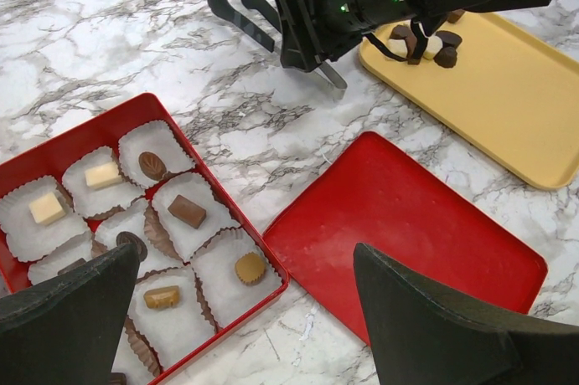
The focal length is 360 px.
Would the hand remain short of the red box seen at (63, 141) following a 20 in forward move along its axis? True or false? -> False.
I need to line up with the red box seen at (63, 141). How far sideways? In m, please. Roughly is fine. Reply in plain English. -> Laterally, the red box seen at (63, 141) lies away from the gripper tips by 0.19 m left.
